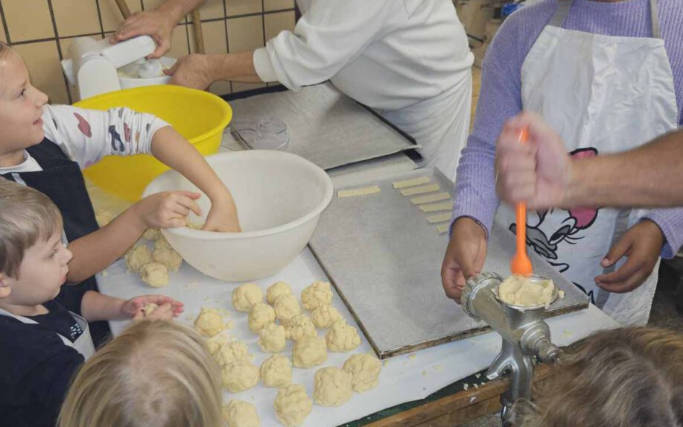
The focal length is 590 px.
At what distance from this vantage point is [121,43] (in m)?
1.58

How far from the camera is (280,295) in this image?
3.51 feet

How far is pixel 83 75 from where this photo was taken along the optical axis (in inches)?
57.2

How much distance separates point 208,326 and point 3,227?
36 centimetres

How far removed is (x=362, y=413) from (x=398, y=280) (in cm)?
33

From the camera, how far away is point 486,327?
1014 millimetres

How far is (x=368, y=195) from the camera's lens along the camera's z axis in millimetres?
1398

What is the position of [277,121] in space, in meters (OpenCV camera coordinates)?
(-0.19, -0.27, 1.71)

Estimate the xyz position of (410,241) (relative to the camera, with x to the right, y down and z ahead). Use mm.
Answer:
(145, 59, 1257)

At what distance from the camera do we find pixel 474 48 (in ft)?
9.77

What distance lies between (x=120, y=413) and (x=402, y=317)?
52 cm

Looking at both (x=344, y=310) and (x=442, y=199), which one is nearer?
(x=344, y=310)

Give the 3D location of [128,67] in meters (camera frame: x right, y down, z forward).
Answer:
(-0.60, -0.41, 1.64)

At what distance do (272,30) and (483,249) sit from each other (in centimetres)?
135

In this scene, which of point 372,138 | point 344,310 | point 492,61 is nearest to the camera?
point 344,310

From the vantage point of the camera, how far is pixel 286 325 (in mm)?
1039

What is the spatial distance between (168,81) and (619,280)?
124 centimetres

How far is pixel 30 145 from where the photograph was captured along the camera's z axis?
3.47 ft

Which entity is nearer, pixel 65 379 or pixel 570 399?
pixel 570 399

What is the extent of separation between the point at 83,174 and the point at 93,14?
2.66ft

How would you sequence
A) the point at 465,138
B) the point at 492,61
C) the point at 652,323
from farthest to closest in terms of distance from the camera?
1. the point at 652,323
2. the point at 465,138
3. the point at 492,61

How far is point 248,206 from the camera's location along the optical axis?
51.0 inches
